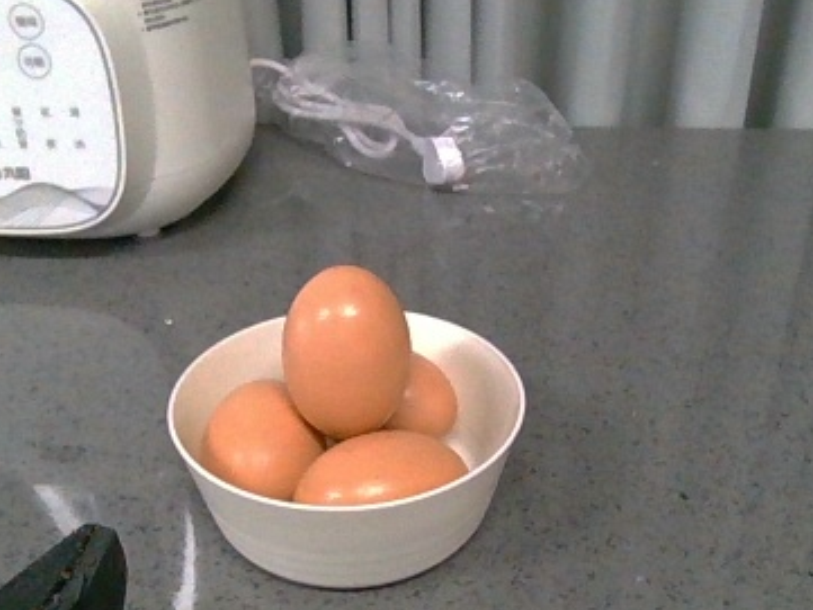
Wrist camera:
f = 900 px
* **left/right shift for the white blender-type appliance at (25, 68):** Left 7.6 inches
* **the bowl at (347, 527) lateral offset from jaws:** Left 0.9 inches
* **the egg at (345, 345) lateral offset from jaws:** Left 1.0 inches
* **depth reading for the egg at (345, 345):** 11.3 inches
